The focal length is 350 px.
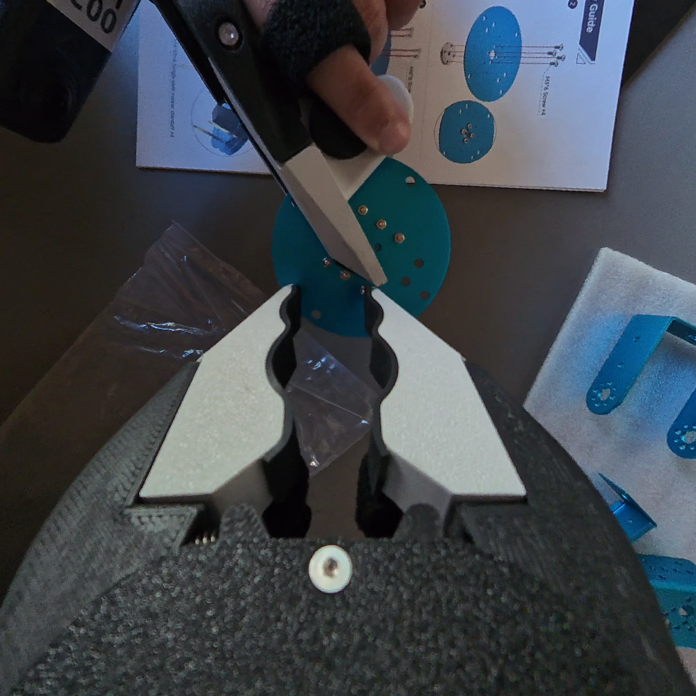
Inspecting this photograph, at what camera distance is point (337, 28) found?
10.2cm

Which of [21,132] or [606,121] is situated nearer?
[21,132]

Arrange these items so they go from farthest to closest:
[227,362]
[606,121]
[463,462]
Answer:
[606,121], [227,362], [463,462]

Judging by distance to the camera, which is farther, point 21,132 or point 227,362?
point 21,132

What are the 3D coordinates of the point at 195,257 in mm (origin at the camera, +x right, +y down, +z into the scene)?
(-98, -60, 218)

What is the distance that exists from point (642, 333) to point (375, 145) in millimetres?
187

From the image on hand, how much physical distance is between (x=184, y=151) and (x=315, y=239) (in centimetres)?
13.0

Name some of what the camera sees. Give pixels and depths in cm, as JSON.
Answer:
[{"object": "teal round plate", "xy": [398, 235], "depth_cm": 15.1}, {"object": "grey table", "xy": [55, 226], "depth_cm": 21.6}]

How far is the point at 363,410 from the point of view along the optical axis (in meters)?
0.23

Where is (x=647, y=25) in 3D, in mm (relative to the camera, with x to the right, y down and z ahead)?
(171, -186, 194)

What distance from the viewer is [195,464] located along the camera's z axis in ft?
0.22

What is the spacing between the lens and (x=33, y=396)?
232mm

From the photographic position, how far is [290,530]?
0.794ft

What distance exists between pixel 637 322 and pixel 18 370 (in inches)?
15.46

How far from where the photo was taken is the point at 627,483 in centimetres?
23.1

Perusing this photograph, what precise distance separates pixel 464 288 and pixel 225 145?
0.17m

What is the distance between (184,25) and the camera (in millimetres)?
109

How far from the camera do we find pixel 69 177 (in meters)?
0.21
